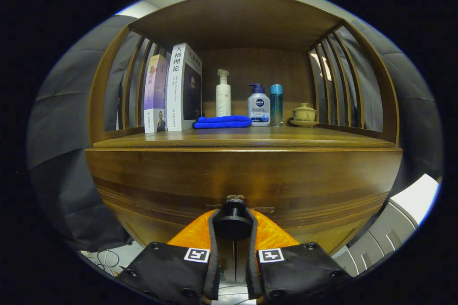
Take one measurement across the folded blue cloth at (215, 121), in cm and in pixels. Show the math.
Real span ≈ 13.3 cm
Edges: (194, 122), (251, 121)
Span in pixels = √((251 − 194)² + (122 − 121)²) = 57 px
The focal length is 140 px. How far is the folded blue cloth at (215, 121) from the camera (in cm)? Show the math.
Depth = focal length × real span ÷ span in pixels = 140 × 13.3 ÷ 57 = 32.7 cm
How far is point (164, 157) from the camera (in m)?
0.153
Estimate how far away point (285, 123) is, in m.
0.466
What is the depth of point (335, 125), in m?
0.324
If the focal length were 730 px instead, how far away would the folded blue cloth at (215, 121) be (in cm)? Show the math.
Depth = focal length × real span ÷ span in pixels = 730 × 13.3 ÷ 57 = 170.3 cm
